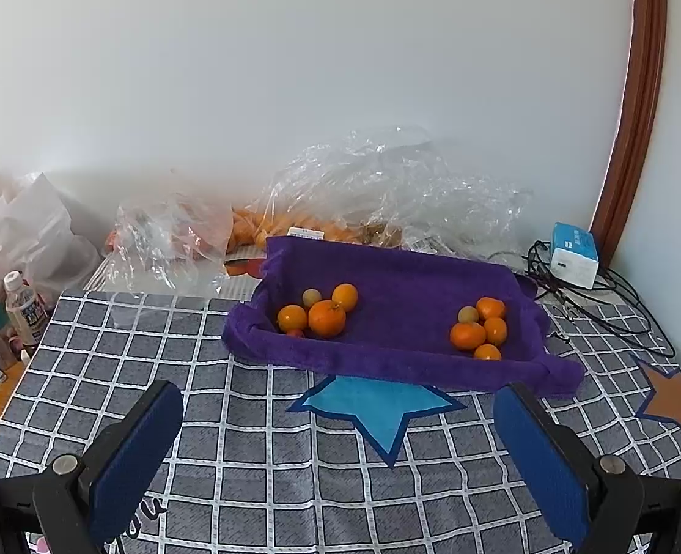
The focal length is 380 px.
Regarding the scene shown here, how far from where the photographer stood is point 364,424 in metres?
0.333

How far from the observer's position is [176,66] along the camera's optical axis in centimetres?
49.8

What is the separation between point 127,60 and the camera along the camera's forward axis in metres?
0.477

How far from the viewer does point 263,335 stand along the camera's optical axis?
37.0 centimetres

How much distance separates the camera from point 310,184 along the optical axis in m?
0.580

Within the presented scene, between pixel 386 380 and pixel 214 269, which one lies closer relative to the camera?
pixel 386 380

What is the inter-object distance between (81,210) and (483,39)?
2.633 ft

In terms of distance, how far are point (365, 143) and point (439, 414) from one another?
43.2cm

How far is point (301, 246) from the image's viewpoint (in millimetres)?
525

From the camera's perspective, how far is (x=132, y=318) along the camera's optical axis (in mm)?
398

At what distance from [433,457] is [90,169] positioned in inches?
28.00

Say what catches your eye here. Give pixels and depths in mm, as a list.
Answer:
- purple towel tray [405,292]: 504 mm
- blue-white tissue pack [576,253]: 548 mm
- bottle [23,308]: 405 mm

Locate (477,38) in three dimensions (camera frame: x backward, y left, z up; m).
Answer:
(-0.502, -0.227, 0.395)

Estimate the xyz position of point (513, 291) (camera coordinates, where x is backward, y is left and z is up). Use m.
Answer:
(-0.479, -0.238, -0.020)

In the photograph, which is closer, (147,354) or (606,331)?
(147,354)

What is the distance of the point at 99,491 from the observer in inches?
2.28

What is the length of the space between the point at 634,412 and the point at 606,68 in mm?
626

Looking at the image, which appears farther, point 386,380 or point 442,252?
point 442,252
